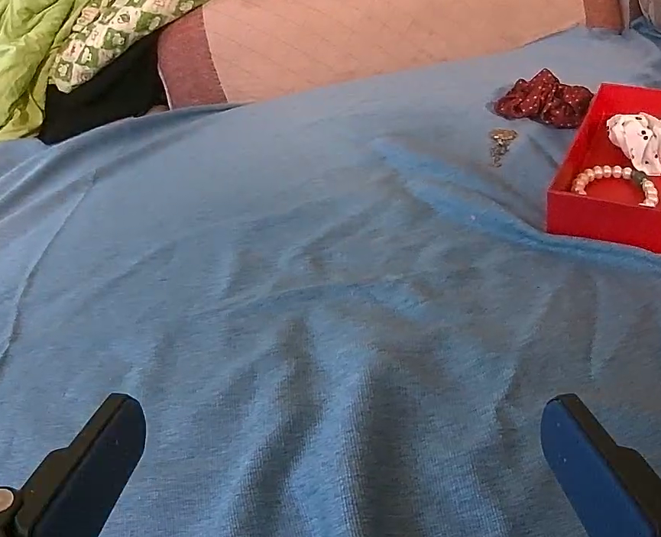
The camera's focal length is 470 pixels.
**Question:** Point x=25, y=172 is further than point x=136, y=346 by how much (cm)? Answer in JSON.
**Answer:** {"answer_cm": 27.2}

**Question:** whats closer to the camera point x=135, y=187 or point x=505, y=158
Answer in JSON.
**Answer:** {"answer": "point x=505, y=158"}

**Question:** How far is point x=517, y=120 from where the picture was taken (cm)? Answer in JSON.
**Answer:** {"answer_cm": 43.0}

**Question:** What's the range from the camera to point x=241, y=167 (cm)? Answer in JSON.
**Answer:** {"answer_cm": 46.9}

